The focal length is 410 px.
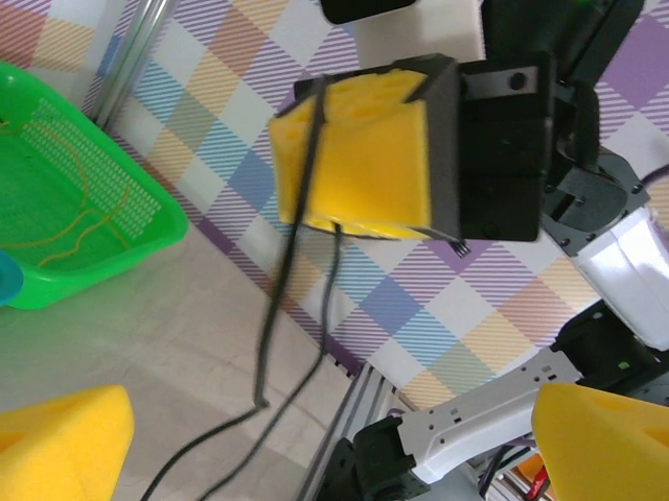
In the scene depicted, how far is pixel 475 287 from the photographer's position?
0.714 m

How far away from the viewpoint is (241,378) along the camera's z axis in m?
0.573

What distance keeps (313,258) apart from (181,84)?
16.52 inches

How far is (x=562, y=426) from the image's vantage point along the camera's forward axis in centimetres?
8.1

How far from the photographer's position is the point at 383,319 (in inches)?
30.66

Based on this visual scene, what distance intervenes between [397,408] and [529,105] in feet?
2.314

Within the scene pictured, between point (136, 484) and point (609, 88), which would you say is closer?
point (136, 484)

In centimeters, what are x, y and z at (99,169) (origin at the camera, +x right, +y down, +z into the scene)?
(-33.5, -12.1, 59.7)

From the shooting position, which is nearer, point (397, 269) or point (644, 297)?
point (644, 297)

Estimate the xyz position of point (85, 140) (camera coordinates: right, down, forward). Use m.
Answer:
(-0.355, -0.163, 0.593)

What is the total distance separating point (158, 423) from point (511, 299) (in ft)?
1.873

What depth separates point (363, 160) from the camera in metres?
0.102

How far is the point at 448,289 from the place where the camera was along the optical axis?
0.727 m

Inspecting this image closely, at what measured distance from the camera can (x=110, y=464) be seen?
3.33 inches

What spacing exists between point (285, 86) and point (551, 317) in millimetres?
608

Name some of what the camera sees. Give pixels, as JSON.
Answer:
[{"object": "dark cable", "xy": [273, 313]}]

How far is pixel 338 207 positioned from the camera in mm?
103

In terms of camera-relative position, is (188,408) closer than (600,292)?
No
